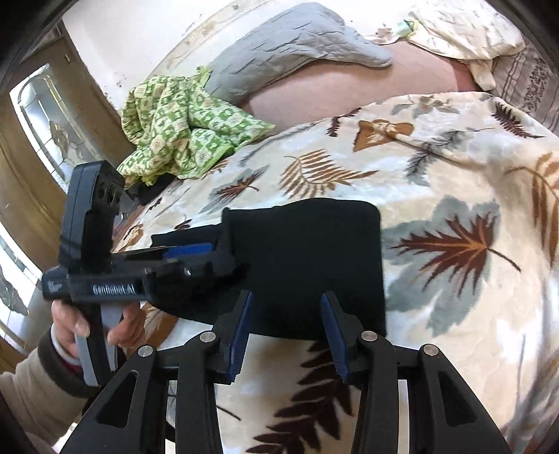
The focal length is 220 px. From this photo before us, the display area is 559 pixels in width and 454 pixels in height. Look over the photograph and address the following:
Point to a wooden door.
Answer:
(42,147)

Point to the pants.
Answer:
[307,258]

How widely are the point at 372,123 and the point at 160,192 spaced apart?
2.516 feet

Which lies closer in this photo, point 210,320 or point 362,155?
point 210,320

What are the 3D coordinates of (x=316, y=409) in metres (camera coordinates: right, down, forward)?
(0.022, 0.121, 0.119)

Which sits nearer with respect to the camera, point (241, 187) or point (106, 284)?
point (106, 284)

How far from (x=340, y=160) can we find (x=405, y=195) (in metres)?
0.144

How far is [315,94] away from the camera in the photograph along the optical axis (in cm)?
49.8

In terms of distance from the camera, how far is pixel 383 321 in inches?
5.37

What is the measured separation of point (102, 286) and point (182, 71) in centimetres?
113.0

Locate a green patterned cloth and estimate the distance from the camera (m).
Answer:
(175, 136), 0.528 m

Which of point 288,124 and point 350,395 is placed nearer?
point 350,395

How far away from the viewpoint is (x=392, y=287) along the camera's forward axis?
0.160 metres

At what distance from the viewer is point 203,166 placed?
0.564 m

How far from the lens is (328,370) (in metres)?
0.137

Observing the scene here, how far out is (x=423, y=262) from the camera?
15.9 cm

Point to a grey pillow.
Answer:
[293,52]

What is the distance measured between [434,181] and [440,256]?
0.112 m

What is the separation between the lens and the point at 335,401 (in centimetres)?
11.7

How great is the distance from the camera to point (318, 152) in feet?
1.229

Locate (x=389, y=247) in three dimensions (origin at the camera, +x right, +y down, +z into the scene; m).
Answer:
(0.099, 0.006, 0.187)
